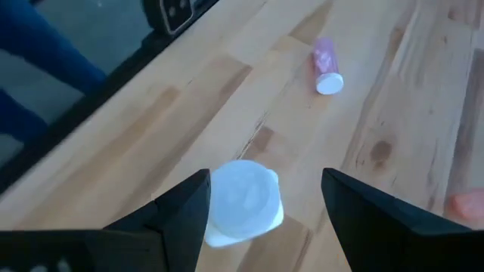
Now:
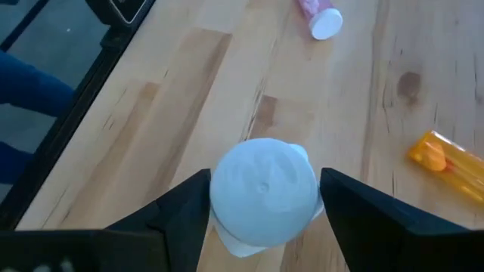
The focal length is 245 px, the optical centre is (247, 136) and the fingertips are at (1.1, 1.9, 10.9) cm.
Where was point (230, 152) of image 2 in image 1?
[222, 166]
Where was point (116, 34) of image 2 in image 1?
[158, 37]
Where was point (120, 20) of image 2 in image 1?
[165, 28]
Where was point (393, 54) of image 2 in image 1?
[375, 123]
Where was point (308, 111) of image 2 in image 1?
[295, 149]
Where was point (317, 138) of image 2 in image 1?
[296, 173]
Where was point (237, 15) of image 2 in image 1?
[262, 53]
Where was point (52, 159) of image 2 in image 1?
[66, 130]
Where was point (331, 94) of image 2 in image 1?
[318, 140]
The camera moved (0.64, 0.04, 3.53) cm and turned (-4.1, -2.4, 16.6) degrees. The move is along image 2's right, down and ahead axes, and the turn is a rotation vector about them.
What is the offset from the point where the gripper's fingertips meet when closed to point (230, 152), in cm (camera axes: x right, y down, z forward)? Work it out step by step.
Same point in image 1: (222, 166)
Lens distortion: small
Corrected for the turn = (222, 166) rotated by (4.1, 2.4, -16.6) degrees = (239, 153)
Disparity in x = 239 - 230 = 9 px, too small to triangulate
Depth by eye: about 9.5 cm
Right of the camera = (x - centre x) * depth / focal length = (230 - 247) * 9.5 / 245 = -0.7 cm
Down from the camera = (y - centre y) * depth / focal length = (152 - 136) * 9.5 / 245 = 0.6 cm
Offset = (right, down, depth) - fingertips = (-0.7, 0.6, 9.5) - (1.1, 1.9, 10.9) = (-1.8, -1.3, -1.4) cm
Is that point where the fingertips would close? maybe
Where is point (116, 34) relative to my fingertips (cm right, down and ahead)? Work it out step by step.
Same point in image 1: (158, 37)
Lens distortion: small
Corrected for the turn = (158, 37) rotated by (4.1, 2.4, -16.6) degrees = (140, 47)
Disparity in x = 140 - 116 = 24 px
Pixels from centre = 140 - 247 = -107 px
Depth = (focal length * move right - pixels from centre * move ahead) / disparity = (245 * 0.64 - (-107) * 3.53) / 24 = (156.8 - (-377.71)) / 24 = 534.51 / 24 = 22.3 cm
Right of the camera: about -12.1 cm
Down from the camera: about -9.4 cm
Offset = (right, down, depth) - fingertips = (-12.1, -9.4, 22.3) - (1.1, 1.9, 10.9) = (-13.2, -11.3, 11.4) cm
Is that point where the fingertips would close? no
